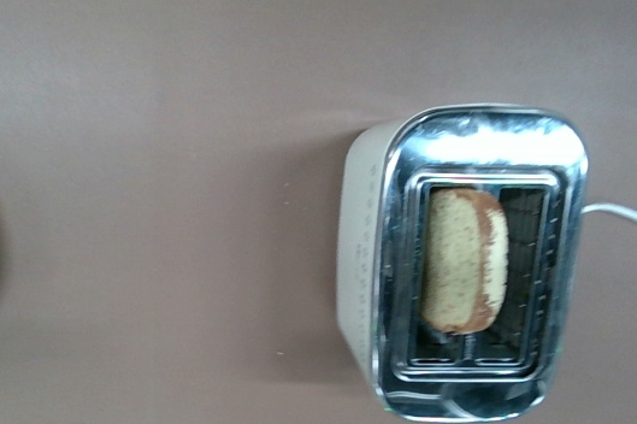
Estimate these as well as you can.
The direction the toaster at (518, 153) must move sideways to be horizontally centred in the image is left.
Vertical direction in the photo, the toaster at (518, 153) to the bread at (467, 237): down.
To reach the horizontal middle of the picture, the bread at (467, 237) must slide left.
